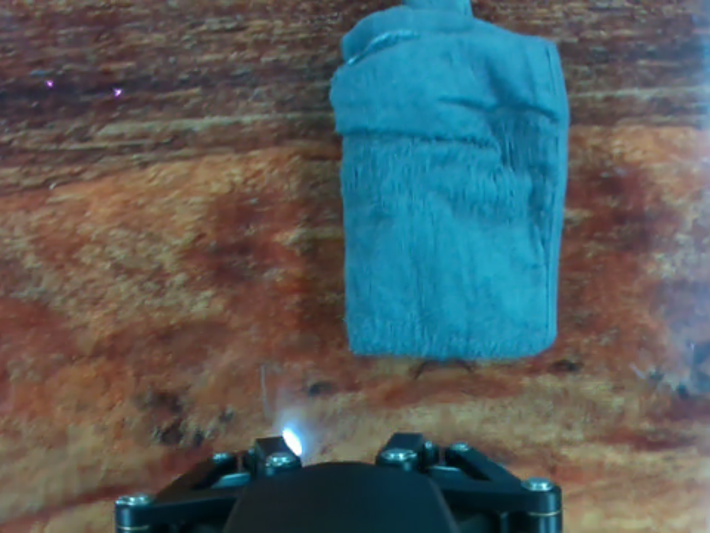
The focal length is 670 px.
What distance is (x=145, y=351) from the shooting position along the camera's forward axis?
1.218 ft

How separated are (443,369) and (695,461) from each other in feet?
0.546

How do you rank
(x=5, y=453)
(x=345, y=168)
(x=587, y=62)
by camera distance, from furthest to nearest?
(x=587, y=62) > (x=5, y=453) > (x=345, y=168)

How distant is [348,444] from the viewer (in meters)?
0.385

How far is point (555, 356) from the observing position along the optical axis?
398 mm

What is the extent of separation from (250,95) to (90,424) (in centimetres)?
20.3

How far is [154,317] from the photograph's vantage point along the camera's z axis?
37.2 cm

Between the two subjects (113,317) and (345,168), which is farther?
(113,317)

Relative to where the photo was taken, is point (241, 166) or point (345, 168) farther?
point (241, 166)

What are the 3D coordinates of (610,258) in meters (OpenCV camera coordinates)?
(0.151, -0.005, 0.401)

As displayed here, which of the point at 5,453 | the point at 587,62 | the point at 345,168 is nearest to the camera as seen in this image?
the point at 345,168

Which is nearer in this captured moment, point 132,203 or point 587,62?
point 132,203

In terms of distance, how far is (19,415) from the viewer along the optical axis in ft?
1.195

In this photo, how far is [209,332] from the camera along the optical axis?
1.231 ft

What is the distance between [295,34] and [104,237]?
15.5 centimetres

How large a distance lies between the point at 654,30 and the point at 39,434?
1.384 ft

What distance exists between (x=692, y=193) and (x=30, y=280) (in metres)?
0.385

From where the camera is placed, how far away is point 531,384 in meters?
0.397

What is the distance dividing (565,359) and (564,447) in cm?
5.3

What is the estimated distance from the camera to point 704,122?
40.6 cm

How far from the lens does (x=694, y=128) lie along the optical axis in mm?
405

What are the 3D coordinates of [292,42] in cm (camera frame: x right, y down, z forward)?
(-3.5, -12.6, 37.7)

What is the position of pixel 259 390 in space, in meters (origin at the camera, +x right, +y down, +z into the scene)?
(-0.054, 0.070, 0.379)
